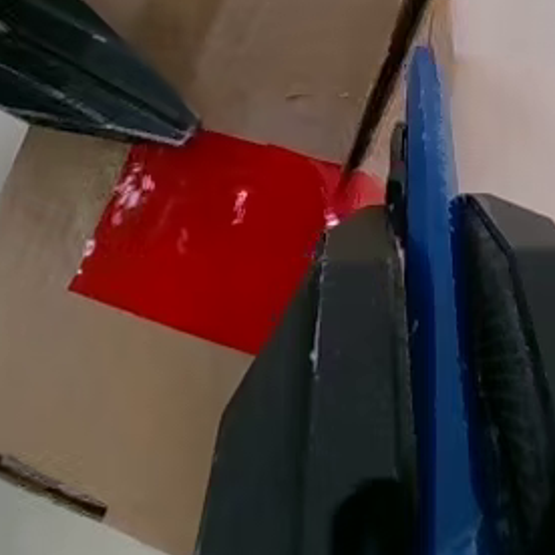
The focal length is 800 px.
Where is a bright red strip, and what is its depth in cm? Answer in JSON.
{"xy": [210, 230], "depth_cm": 17.4}
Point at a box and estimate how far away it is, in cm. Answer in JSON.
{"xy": [75, 397], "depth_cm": 17.2}
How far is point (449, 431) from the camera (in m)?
0.065
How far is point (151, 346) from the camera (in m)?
0.170
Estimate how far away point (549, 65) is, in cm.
24.6
